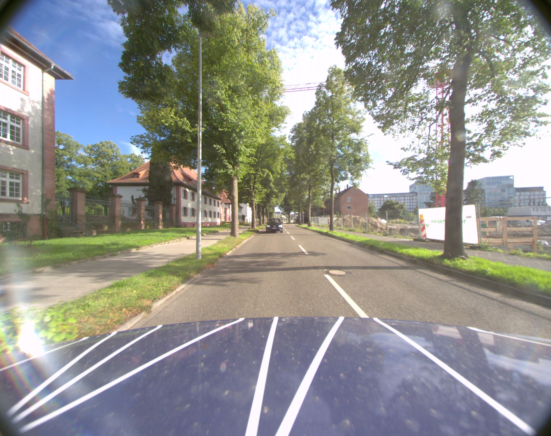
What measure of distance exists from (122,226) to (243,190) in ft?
43.9

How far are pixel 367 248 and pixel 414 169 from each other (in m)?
4.35

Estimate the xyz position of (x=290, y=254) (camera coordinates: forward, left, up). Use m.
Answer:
(9.14, -0.67, -1.60)

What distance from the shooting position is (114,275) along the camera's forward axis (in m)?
5.53

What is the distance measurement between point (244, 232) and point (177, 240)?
9.03 meters

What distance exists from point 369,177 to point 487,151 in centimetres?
1194

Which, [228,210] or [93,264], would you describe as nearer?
[93,264]

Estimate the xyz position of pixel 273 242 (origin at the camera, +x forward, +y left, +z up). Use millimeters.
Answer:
(13709, 236, -1560)

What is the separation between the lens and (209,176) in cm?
2300

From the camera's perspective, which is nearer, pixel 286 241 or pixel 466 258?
pixel 466 258

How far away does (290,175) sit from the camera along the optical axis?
3495 centimetres

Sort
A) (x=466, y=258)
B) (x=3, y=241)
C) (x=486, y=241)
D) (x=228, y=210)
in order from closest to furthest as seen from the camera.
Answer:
(x=466, y=258), (x=486, y=241), (x=3, y=241), (x=228, y=210)

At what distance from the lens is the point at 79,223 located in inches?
584

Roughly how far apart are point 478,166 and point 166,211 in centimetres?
3203

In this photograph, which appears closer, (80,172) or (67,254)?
(67,254)

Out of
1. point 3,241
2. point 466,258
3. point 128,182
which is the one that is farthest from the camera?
point 128,182

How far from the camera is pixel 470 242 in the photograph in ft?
28.6

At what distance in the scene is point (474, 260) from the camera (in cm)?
692

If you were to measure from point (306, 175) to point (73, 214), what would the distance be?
25190 mm

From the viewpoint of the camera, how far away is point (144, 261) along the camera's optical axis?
23.9ft

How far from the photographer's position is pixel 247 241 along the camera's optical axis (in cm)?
1434

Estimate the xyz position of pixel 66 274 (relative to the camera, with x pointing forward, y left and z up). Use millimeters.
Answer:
(5451, 5921, -1537)

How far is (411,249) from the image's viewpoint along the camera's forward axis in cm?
883
